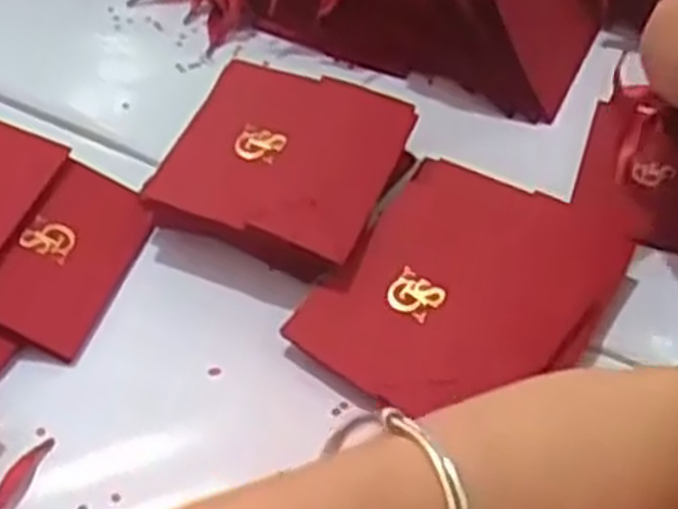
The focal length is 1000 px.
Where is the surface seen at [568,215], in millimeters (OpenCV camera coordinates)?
(155, -27, 675)

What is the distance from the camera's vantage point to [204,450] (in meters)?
0.58

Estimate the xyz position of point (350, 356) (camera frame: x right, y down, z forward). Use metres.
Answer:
(0.007, 0.060, 0.590)

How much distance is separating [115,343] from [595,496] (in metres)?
0.40

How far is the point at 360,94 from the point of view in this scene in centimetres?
70.2

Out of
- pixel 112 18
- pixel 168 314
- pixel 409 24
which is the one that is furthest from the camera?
pixel 112 18

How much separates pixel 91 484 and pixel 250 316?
147 mm

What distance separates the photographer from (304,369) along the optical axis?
606 mm

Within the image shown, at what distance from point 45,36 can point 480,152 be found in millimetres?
365

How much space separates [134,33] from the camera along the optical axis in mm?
818

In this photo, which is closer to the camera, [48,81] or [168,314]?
[168,314]

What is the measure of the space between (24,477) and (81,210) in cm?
18.9

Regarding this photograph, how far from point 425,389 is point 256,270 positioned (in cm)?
14.5

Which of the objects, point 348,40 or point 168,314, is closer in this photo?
point 168,314

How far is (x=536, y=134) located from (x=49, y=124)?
0.37m

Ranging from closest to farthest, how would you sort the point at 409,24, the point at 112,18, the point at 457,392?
the point at 457,392 < the point at 409,24 < the point at 112,18

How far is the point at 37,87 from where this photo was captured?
0.78m

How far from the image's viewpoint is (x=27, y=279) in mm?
619

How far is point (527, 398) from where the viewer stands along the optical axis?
28.2cm

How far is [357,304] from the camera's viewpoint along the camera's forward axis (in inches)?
24.07

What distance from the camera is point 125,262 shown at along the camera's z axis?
654 mm

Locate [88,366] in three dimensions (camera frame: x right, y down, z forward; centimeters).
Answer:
(-15.1, 6.8, 60.1)

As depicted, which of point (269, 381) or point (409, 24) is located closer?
point (269, 381)
